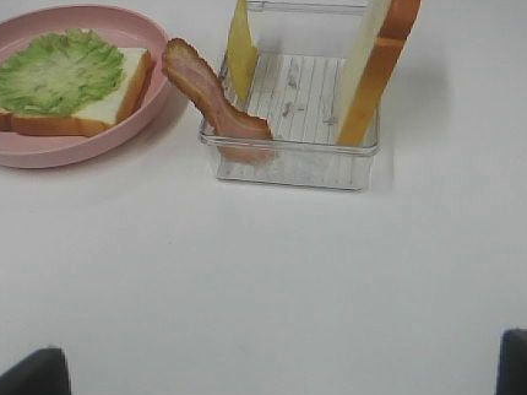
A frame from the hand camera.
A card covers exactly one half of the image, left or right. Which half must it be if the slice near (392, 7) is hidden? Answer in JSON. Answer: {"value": "right"}
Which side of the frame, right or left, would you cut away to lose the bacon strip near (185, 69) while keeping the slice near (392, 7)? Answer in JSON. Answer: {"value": "left"}
